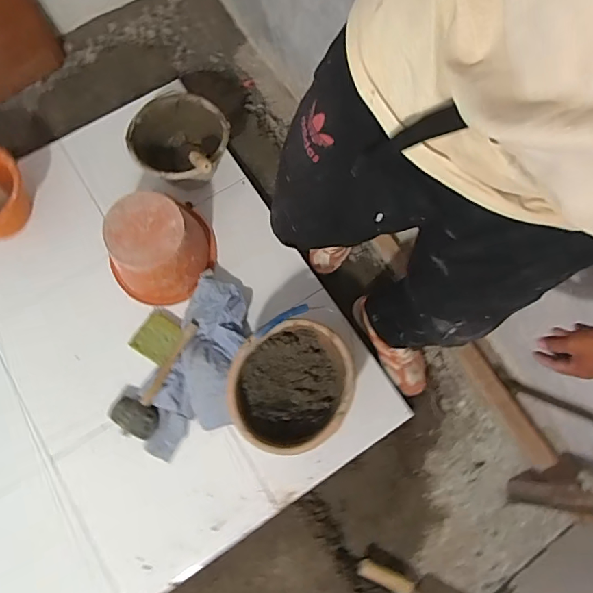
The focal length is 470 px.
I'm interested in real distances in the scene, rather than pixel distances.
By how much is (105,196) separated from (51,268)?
27.4cm

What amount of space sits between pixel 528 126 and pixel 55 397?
1.263 metres

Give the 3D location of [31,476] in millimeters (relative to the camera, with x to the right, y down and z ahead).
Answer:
(-641, 437, 1129)

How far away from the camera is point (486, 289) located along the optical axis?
0.634 m

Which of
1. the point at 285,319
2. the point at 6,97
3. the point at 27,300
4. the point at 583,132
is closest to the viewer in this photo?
the point at 583,132

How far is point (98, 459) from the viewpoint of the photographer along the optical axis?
115.1 cm

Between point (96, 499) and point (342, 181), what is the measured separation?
99.6 centimetres

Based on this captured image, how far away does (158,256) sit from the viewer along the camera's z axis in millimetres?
1100

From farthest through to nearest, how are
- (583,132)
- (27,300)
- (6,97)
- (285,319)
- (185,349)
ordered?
1. (6,97)
2. (27,300)
3. (185,349)
4. (285,319)
5. (583,132)

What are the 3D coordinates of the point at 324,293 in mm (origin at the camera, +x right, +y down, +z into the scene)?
(78, -9, 1286)

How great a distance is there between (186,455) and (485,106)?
3.481ft

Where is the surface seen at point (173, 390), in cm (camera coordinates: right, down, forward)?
(-30.1, 23.0, 114.0)

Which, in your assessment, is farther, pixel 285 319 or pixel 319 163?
pixel 285 319

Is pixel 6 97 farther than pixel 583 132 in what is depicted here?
Yes

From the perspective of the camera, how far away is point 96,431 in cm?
116.9

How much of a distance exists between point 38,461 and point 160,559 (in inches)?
15.00

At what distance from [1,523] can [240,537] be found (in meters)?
0.571

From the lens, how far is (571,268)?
0.590 metres

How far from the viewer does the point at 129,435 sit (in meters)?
1.125

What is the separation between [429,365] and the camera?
1.279 m

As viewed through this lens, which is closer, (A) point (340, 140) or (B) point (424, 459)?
(A) point (340, 140)

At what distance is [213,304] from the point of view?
1.220m

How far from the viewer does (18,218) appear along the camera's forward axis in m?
1.340
